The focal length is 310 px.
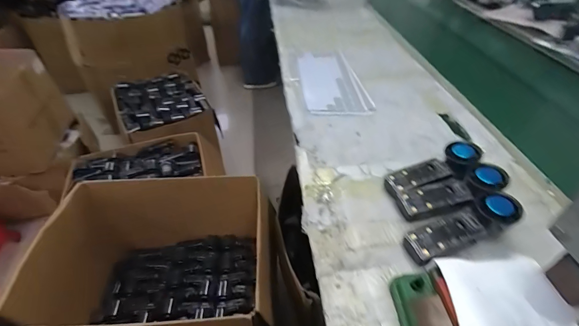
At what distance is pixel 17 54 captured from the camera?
4.178 feet

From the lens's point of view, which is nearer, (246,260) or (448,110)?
(448,110)

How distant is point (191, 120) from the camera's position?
1.531 m

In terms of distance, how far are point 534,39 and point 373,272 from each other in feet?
3.442

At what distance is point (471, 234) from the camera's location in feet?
1.381

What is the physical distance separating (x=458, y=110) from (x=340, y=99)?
0.262 meters

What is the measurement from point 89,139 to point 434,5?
5.831ft

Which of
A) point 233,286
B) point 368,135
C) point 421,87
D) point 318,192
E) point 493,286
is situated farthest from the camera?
point 233,286

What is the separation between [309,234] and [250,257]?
0.699 metres

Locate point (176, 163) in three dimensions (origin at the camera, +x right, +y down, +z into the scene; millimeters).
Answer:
(-502, 1, 1370)

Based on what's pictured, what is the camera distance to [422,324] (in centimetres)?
33.1

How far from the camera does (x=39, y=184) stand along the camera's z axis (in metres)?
1.272

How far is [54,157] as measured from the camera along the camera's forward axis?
138.6 centimetres

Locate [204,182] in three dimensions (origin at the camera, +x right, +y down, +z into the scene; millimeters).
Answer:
(-275, 61, 997)

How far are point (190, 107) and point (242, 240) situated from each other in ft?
2.583

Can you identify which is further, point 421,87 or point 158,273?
point 158,273

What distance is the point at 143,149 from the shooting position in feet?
4.903

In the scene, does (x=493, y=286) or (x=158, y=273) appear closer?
(x=493, y=286)

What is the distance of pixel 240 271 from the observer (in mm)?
1074

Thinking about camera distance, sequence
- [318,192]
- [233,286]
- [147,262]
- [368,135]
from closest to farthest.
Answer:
[318,192] → [368,135] → [233,286] → [147,262]

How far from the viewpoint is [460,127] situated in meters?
0.657

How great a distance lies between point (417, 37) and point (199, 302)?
1.623 metres

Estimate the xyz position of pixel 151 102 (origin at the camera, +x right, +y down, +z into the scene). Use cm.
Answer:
(-71.7, -31.3, 161.1)
